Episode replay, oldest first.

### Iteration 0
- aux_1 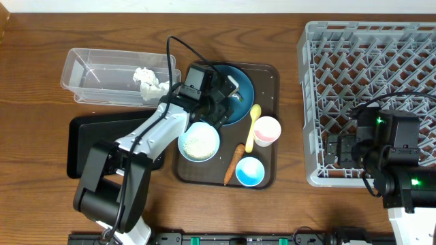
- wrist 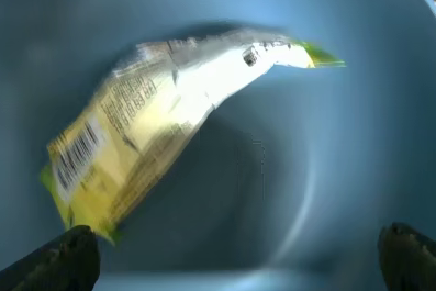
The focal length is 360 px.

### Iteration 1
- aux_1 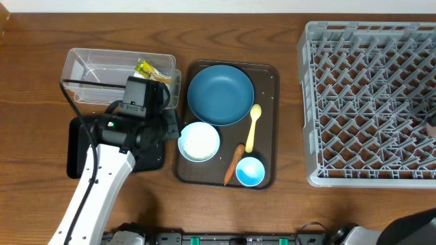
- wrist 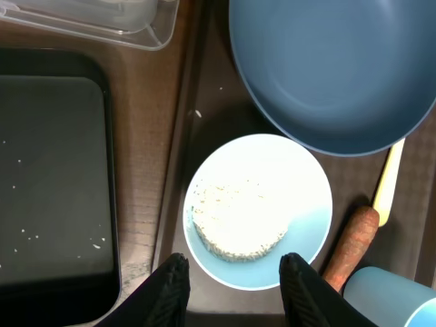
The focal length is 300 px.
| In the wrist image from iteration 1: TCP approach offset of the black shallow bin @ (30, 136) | 135 mm. |
